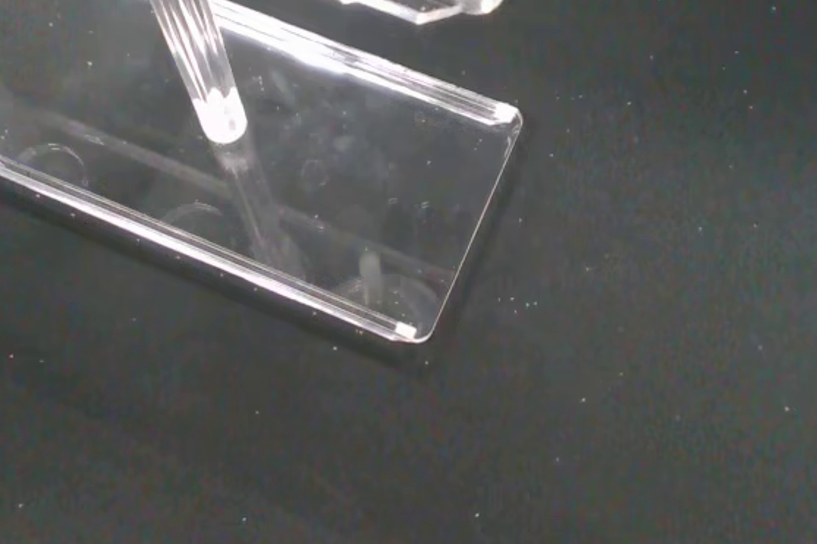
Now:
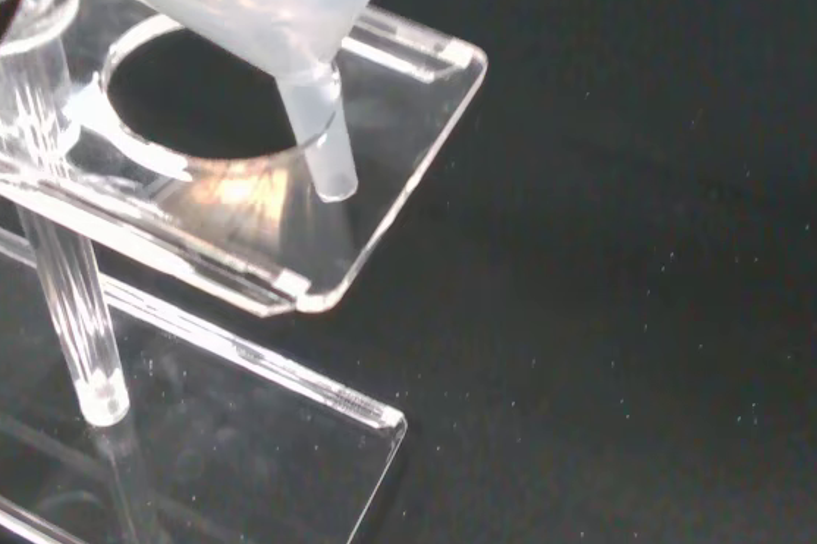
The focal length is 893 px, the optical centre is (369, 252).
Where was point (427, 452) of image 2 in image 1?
[542, 154]
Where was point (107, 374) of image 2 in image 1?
[224, 92]
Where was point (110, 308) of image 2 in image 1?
[217, 26]
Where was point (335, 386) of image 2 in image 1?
[446, 87]
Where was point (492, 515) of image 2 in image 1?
[608, 212]
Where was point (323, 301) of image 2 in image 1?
[488, 1]
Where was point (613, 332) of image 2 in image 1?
[741, 17]
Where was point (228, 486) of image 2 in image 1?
[348, 195]
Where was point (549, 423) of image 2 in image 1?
[668, 118]
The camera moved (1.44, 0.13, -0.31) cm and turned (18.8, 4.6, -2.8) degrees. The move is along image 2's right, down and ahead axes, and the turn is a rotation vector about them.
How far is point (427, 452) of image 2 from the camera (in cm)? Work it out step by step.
Same point in image 1: (542, 154)
Lens distortion: small
Without the rotation = (542, 154) rotated by (-18.8, -4.6, 2.8) degrees = (468, 457)
Disparity in x = 468 - 427 = 41 px
Pixels from centre = 468 - 369 = 99 px
Depth = (focal length × move right - pixels from centre × move ahead) / disparity = (893 × 1.44 - 99 × (-0.31)) / 41 = (1285.92 - (-30.69)) / 41 = 1316.61 / 41 = 32.1 cm
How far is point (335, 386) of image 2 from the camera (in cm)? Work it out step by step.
Same point in image 1: (446, 87)
Lens distortion: small
Without the rotation = (446, 87) rotated by (-18.8, -4.6, 2.8) degrees = (374, 385)
Disparity in x = 374 - 335 = 39 px
Pixels from centre = 374 - 369 = 5 px
Depth = (focal length × move right - pixels from centre × move ahead) / disparity = (893 × 1.44 - 5 × (-0.31)) / 39 = (1285.92 - (-1.55)) / 39 = 1287.47 / 39 = 33.0 cm
